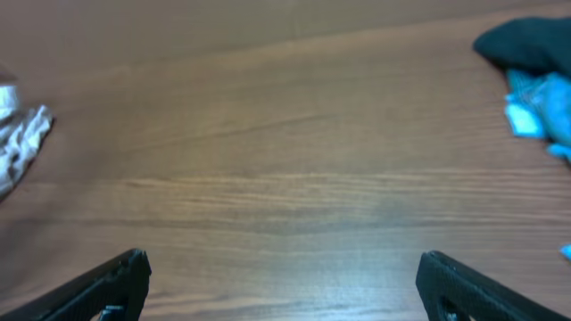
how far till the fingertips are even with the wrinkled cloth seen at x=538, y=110 ~28.3 centimetres.
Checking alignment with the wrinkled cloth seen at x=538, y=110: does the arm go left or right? Right.
